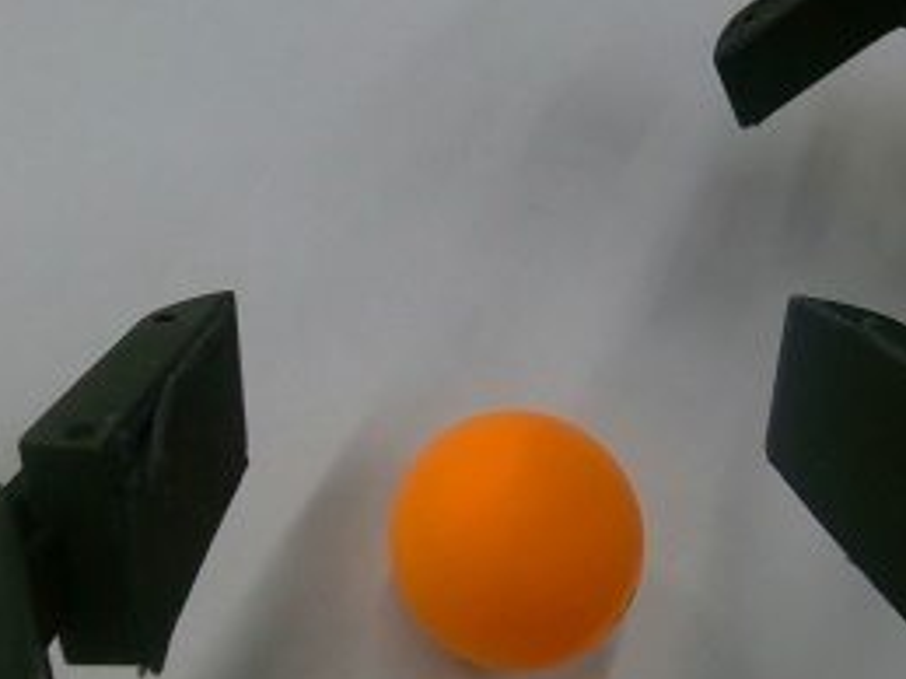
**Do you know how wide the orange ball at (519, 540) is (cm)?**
3.8 centimeters

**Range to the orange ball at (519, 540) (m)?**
0.106 meters

